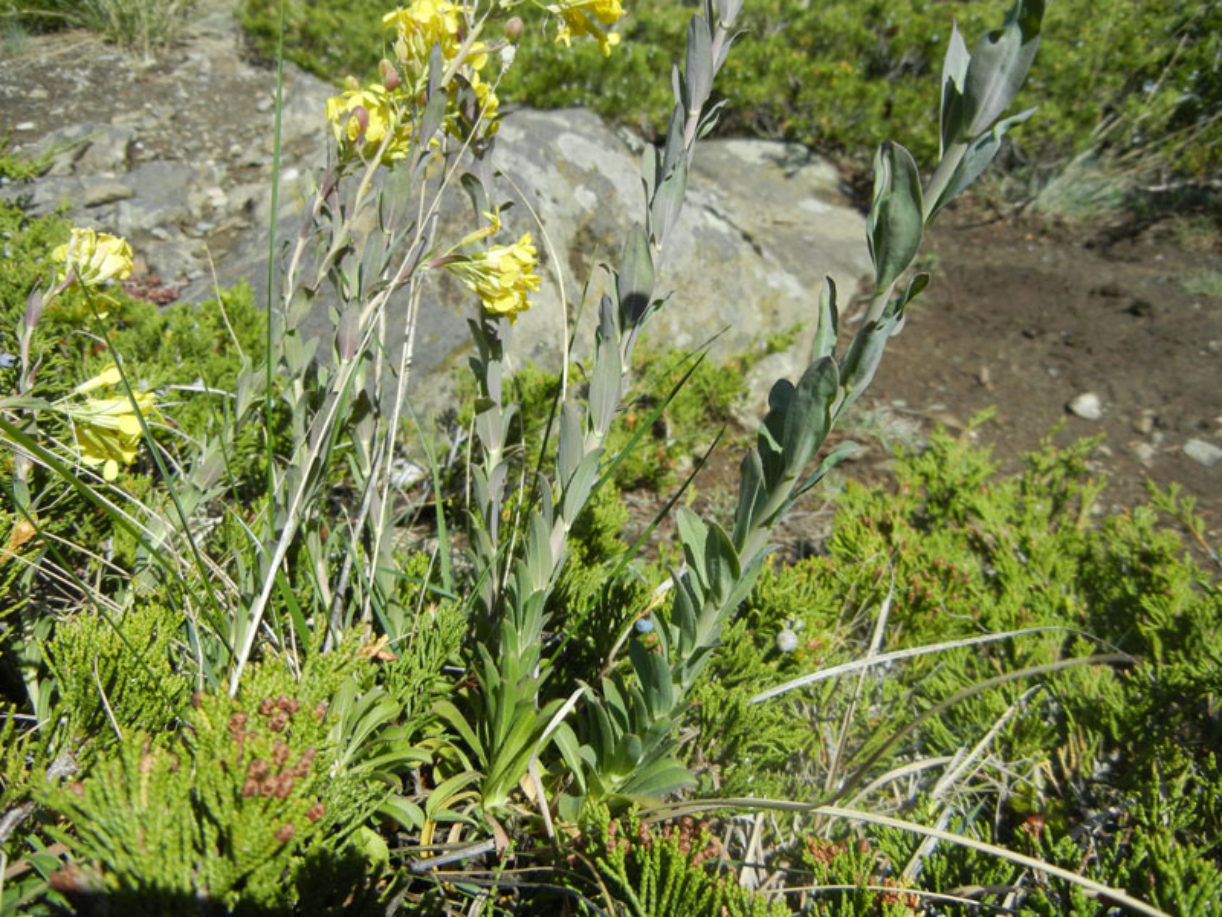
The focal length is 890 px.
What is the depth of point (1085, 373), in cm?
81.1
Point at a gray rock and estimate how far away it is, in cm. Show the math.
Location: (588, 220)
Endpoints: (185, 294), (863, 243)
Size in pixels = sqrt((863 - 185)**2 + (294 - 243)**2) = 680 px
Actual size ~ 57.9 cm
Distance from the camera = focal length * actual size / size in pixels = 890 * 57.9 / 680 = 75.8 cm
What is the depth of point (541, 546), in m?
0.27
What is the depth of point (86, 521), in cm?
33.6
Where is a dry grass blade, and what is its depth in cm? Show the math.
Location: (905, 654)
Endpoints: (752, 697), (1085, 633)
Size in pixels = sqrt((1085 - 752)**2 + (697 - 633)**2) = 339 px
Actual size ~ 10.7 cm
Distance from the camera = focal length * actual size / size in pixels = 890 * 10.7 / 339 = 28.1 cm
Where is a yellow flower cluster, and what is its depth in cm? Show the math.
Location: (109, 424)
Endpoints: (107, 479), (112, 364)
Size in pixels = sqrt((112 - 107)**2 + (479 - 364)**2) = 115 px
Actual size ~ 3.5 cm
Distance from the camera = focal length * actual size / size in pixels = 890 * 3.5 / 115 = 27.1 cm
